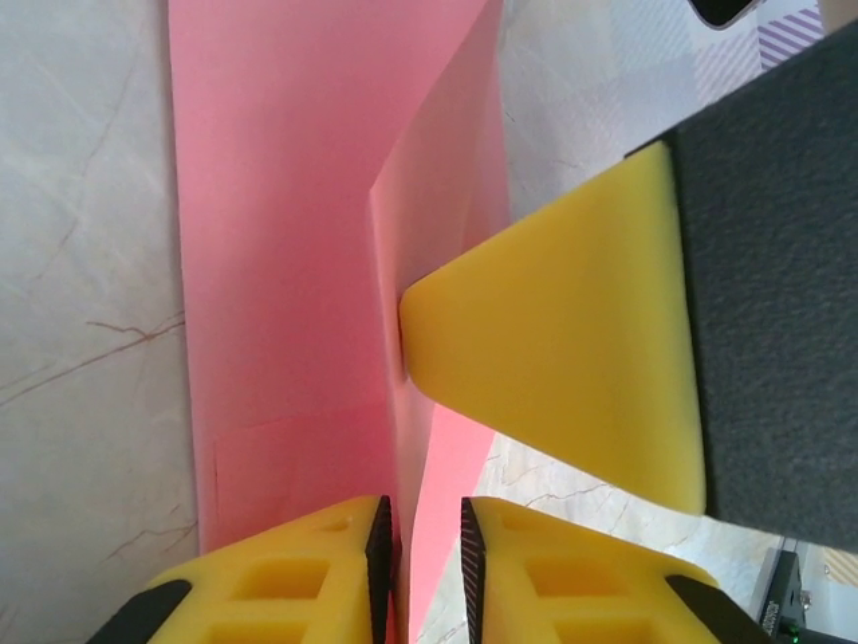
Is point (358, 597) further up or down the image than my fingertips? down
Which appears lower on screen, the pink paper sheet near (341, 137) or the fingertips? the fingertips
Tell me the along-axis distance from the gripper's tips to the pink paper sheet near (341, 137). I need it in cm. approximately 4.2 cm
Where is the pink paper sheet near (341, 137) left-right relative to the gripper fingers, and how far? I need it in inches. 0.7 in to the left
